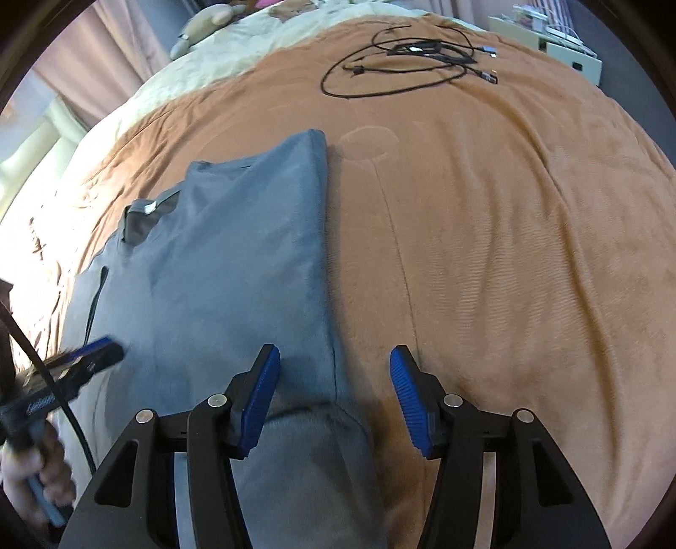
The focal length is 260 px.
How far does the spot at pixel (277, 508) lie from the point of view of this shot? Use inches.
4.4 in
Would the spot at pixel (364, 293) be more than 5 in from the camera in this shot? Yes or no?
Yes
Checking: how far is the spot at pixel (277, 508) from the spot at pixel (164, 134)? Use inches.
26.2 in
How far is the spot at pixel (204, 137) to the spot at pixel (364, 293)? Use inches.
15.7 in
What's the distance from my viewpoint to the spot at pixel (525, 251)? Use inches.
5.4 in
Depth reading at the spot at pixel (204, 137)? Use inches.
14.0 in
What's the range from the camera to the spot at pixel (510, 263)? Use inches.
5.4 in
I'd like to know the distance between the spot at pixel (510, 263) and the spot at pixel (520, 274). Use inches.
0.4 in
